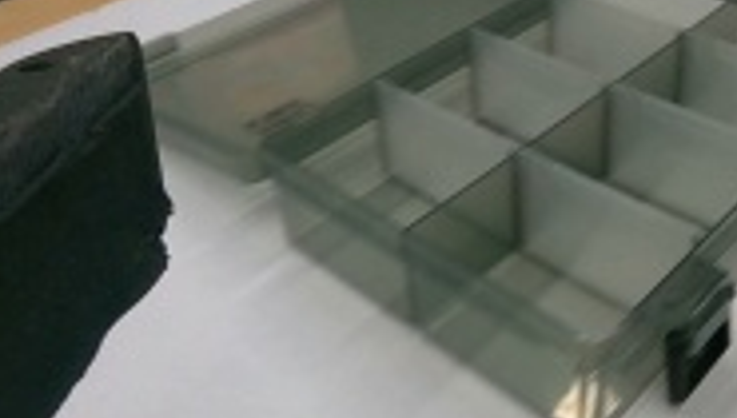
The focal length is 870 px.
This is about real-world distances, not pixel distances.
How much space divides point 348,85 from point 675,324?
185mm

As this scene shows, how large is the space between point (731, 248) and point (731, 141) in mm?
36

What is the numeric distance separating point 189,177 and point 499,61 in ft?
0.411

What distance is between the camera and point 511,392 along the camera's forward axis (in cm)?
23.4

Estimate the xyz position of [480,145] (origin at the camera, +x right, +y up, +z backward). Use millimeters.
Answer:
(35, 20, -268)

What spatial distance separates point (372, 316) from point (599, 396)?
0.270ft

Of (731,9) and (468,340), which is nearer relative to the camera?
(468,340)

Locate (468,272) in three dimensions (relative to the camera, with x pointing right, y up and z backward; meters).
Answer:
(0.026, -0.016, -0.218)

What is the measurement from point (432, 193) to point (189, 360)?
9.4cm

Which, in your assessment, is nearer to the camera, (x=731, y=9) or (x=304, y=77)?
(x=731, y=9)

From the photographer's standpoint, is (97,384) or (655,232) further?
(97,384)

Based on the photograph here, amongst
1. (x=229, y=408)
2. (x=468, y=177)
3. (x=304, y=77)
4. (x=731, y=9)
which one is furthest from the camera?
(x=304, y=77)

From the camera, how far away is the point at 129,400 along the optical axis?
25.6 centimetres

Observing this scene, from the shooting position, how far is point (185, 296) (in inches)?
11.25

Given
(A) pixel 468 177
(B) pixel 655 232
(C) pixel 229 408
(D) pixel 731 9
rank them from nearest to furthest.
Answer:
1. (B) pixel 655 232
2. (C) pixel 229 408
3. (A) pixel 468 177
4. (D) pixel 731 9

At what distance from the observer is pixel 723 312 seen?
0.218 m

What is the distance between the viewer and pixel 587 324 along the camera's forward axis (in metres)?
0.249

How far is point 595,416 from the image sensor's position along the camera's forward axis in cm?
21.2

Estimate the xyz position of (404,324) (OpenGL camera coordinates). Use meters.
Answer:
(0.012, -0.034, -0.264)

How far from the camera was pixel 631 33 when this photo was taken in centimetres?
31.9

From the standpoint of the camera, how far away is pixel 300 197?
0.262 m

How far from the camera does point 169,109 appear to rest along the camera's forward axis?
349mm

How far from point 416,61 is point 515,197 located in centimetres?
6.9
